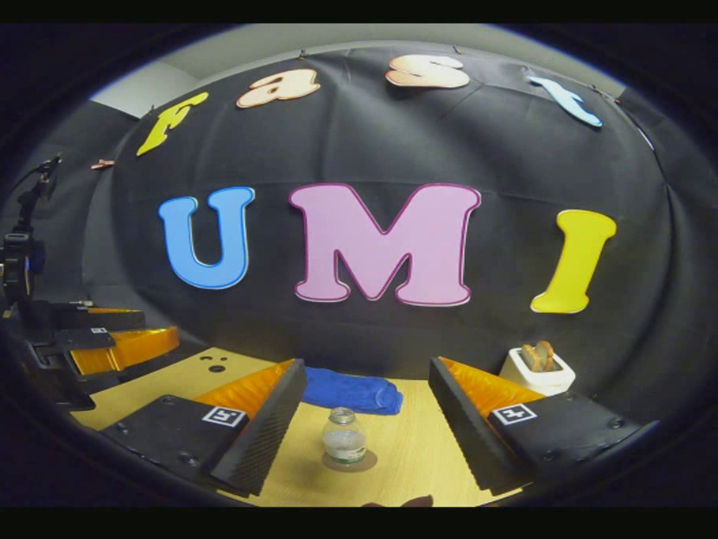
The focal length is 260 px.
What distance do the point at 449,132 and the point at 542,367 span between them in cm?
67.6

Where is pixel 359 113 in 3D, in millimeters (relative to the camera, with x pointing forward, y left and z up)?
(485, 3, 415)

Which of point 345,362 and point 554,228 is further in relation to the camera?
point 345,362

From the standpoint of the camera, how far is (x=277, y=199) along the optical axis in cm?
57.3

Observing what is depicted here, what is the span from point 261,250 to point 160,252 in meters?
0.339

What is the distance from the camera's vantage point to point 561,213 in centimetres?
46.2

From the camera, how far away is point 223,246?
0.579 meters

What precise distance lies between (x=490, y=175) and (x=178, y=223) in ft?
2.623

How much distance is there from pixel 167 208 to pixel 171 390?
0.600 meters

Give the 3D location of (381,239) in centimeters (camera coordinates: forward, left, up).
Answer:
(53.4, -4.7, 7.4)

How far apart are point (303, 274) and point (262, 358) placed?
327 mm

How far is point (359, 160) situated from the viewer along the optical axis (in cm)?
51.0

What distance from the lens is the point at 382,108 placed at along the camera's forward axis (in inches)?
18.74

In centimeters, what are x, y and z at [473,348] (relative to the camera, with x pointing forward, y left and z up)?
(58.7, -30.2, -23.8)

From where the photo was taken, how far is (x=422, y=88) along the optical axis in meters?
0.455

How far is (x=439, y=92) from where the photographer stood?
17.69 inches

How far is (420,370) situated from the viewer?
2.049 feet

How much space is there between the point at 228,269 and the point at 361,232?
0.355m

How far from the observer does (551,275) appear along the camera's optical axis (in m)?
0.508
